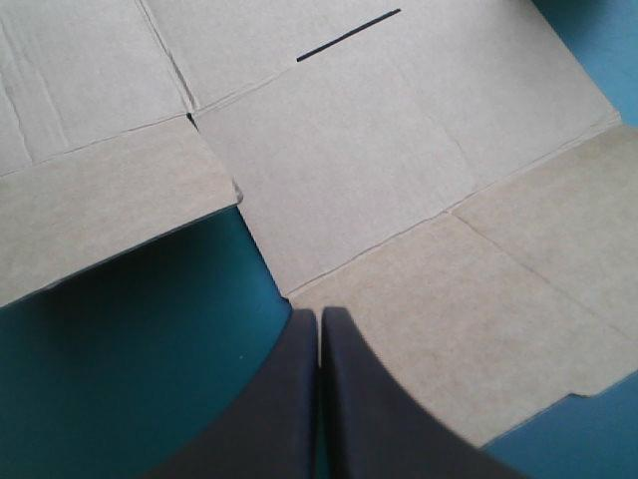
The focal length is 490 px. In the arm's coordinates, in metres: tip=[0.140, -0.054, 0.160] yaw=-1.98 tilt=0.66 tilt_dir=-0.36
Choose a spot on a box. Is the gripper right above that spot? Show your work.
Box: at (469, 329)
Spot straight below the gripper: (329, 353)
Error right in the image: about 0.058 m
Error up in the image: about 0.009 m
Image right, in the arm's axes = (cos(yaw), sin(yaw)) = (cos(-1.98), sin(-1.98)) = (-0.398, -0.917)
Image up, in the arm's axes = (-sin(yaw), cos(yaw)) = (0.917, -0.398)
Move = error right * image right + error up * image up = 0.058 * (-0.398, -0.917) + 0.009 * (0.917, -0.398) = (-0.015, -0.057) m
Target = tip + move = (0.140, -0.054) + (-0.015, -0.057) = (0.125, -0.111) m
Length of the move = sqrt((-0.015)^2 + (-0.057)^2) = 0.059 m
Lined up (within 0.02 m)? 0.059 >= 0.02, so no
